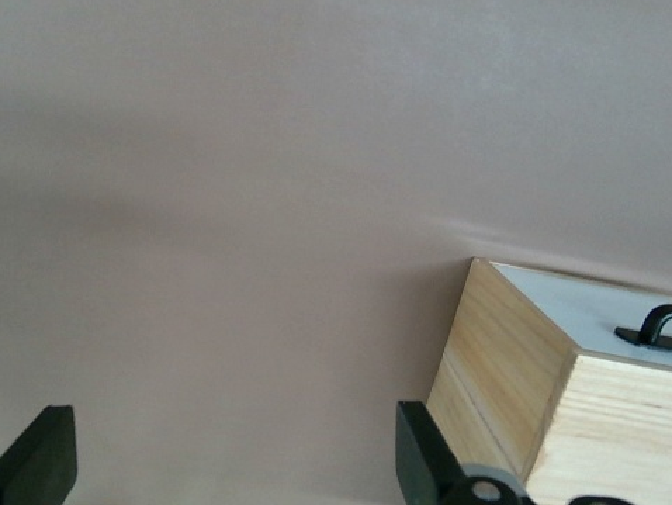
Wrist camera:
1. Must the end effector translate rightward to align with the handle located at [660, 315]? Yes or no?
yes
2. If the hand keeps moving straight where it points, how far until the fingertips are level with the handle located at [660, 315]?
about 10.3 inches
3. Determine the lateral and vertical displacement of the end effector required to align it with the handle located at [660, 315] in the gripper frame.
12.5 inches to the right, then 1.9 inches down
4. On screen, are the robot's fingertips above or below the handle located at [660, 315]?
below
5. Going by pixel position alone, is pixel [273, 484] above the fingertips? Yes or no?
no
